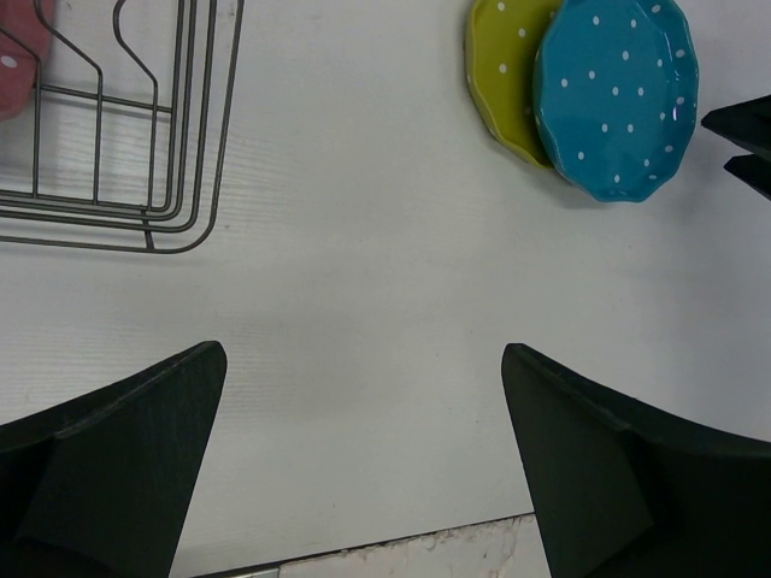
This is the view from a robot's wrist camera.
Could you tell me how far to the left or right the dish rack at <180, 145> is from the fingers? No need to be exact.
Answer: 0.13 m to the left, more or less.
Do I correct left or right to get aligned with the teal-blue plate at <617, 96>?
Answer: Right, no doubt.
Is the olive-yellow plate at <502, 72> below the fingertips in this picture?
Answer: No.
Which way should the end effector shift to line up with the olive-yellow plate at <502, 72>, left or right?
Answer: Right, as far as I can tell.
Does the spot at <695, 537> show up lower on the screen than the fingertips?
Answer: Yes.
